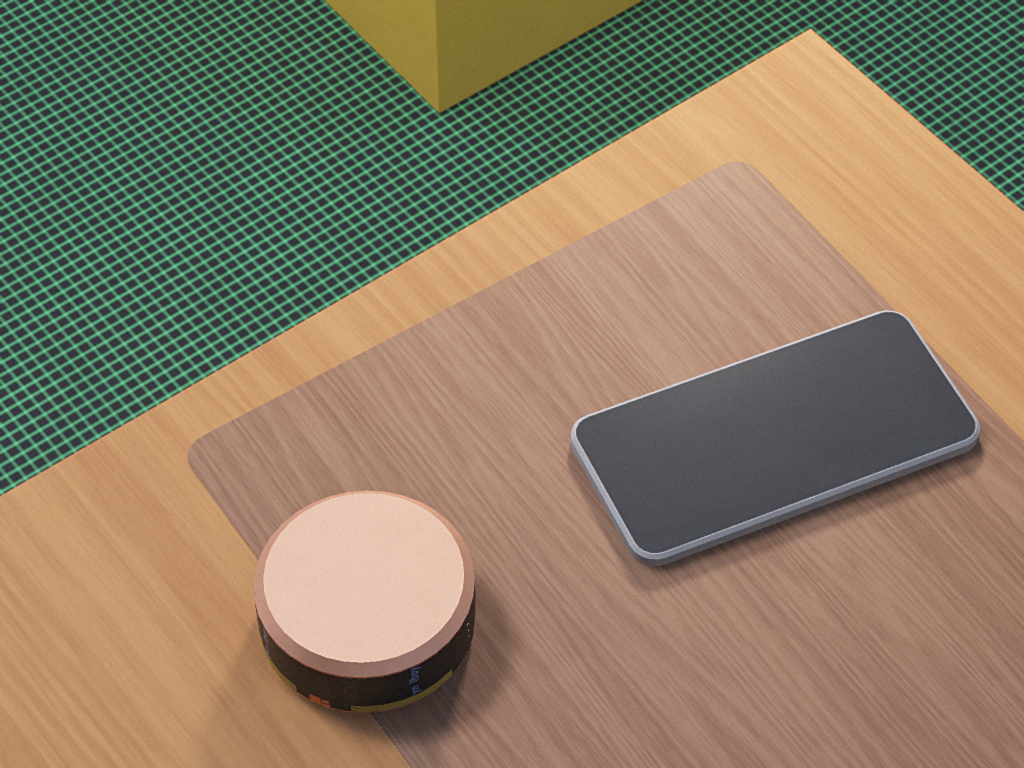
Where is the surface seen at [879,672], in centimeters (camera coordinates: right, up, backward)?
(14.3, -11.2, -100.2)

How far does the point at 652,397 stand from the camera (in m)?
1.07

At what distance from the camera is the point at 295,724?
0.99 meters

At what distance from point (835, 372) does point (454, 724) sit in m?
0.23

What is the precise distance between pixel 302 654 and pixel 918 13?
5.322 ft

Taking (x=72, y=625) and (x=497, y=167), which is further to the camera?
(x=497, y=167)

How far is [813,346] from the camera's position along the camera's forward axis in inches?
42.84

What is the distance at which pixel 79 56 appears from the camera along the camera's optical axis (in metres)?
2.42

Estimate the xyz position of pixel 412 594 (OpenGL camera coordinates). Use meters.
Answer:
(-0.038, -0.080, -0.982)

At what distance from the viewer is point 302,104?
2384mm

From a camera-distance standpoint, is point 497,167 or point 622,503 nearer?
point 622,503

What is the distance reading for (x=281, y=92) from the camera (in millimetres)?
2393

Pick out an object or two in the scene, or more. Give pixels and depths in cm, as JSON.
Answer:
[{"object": "phone", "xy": [772, 437], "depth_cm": 105.9}]

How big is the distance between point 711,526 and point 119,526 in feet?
0.79

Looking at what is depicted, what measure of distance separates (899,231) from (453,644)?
300 millimetres

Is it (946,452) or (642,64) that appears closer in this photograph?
(946,452)

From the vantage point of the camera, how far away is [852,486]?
1.05 metres

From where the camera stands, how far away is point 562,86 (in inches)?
94.37
